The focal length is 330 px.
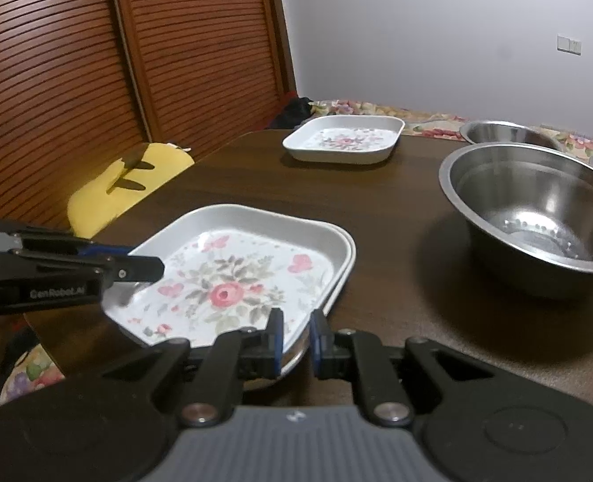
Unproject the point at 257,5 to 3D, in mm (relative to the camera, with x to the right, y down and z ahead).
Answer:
(-156, -942, 1055)

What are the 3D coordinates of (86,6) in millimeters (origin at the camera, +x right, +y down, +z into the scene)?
(-542, -602, 544)

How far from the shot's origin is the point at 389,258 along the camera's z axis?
23.3 centimetres

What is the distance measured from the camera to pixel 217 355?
0.083 m

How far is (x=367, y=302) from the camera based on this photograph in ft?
0.664

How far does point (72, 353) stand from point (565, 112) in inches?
90.99

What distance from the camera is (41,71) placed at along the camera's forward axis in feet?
1.690

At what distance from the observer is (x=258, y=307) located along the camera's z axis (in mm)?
169

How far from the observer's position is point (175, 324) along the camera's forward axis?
167 millimetres

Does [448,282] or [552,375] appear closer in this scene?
[552,375]

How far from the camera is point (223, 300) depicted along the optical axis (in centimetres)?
17.6

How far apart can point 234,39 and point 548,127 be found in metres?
1.837

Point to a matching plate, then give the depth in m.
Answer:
(344, 141), 0.426 m

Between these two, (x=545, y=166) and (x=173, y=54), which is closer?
(x=545, y=166)

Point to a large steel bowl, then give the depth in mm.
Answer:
(543, 210), 223 mm

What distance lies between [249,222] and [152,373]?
6.15 inches

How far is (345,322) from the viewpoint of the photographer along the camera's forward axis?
18.8 cm

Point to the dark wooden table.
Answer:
[384, 196]

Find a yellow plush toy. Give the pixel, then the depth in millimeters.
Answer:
(127, 188), 686 millimeters

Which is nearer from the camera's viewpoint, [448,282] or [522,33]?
[448,282]

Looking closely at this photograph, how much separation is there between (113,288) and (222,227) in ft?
0.285
